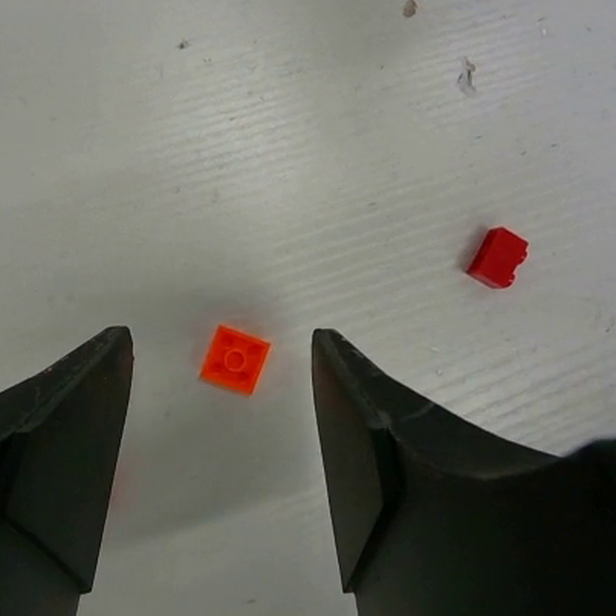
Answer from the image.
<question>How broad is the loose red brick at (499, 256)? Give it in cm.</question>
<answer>Close to 1.2 cm.</answer>
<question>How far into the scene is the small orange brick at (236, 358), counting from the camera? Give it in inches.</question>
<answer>It's 6.8 in away.</answer>
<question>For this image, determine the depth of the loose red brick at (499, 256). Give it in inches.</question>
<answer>Close to 6.8 in.</answer>
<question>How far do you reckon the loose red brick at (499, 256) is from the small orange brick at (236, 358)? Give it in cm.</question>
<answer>The distance is about 8.2 cm.</answer>
